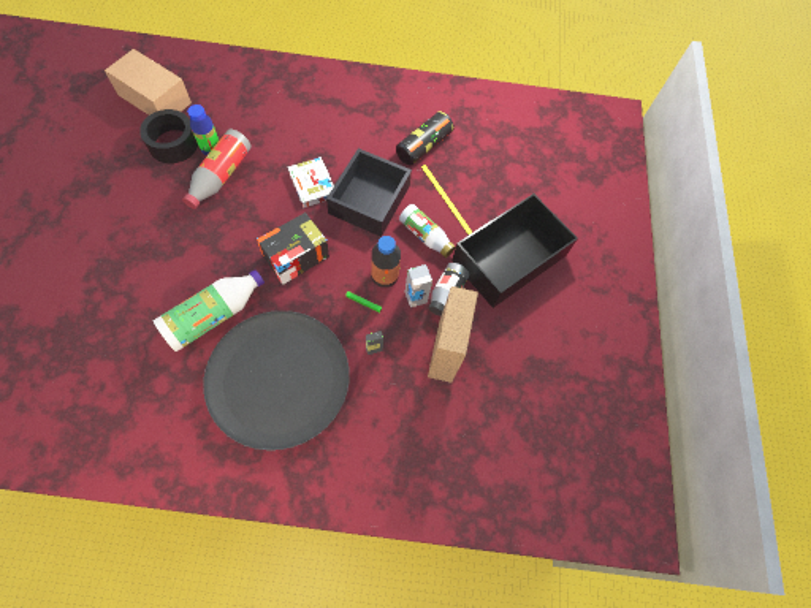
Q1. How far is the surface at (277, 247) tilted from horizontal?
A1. ~1°.

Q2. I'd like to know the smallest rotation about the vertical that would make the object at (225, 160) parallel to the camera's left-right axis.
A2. ~65°.

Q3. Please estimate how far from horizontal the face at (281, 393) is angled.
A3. ~0°.

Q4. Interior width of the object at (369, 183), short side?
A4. ~10.6 cm.

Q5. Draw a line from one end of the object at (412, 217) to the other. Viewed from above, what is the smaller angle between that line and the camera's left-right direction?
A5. ~46°.

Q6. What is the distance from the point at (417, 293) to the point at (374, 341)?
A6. ~12.2 cm.

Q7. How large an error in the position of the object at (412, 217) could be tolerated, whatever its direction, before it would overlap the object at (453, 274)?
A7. ~2.0 cm.

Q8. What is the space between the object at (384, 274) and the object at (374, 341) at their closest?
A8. ~11.6 cm.

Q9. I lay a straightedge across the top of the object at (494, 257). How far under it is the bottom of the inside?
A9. ~6.6 cm.

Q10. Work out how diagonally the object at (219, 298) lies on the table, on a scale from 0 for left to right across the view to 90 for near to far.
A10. ~39°.

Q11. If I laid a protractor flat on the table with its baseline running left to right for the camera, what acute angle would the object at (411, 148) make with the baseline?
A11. ~47°.

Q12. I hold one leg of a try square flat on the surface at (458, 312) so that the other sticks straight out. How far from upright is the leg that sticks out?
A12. ~0°.

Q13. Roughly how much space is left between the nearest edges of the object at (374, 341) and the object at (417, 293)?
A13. ~9.3 cm.

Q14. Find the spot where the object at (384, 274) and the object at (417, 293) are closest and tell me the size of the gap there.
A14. ~2.6 cm.

